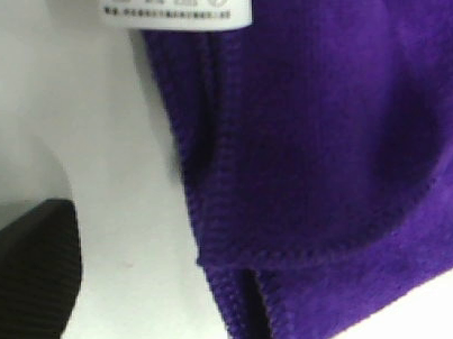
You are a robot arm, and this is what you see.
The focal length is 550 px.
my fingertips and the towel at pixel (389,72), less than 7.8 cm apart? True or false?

true

